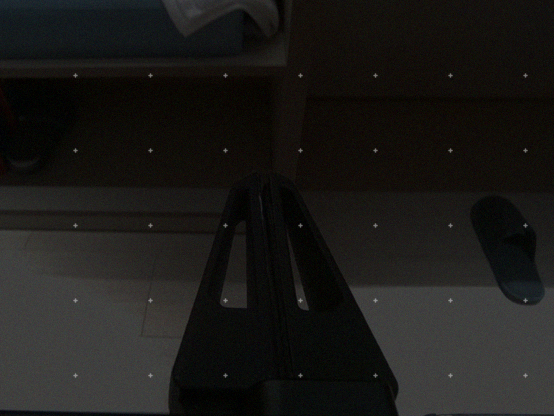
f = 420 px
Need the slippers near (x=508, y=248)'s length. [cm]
26.7cm.
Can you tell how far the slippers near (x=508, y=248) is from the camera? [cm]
89.0cm.
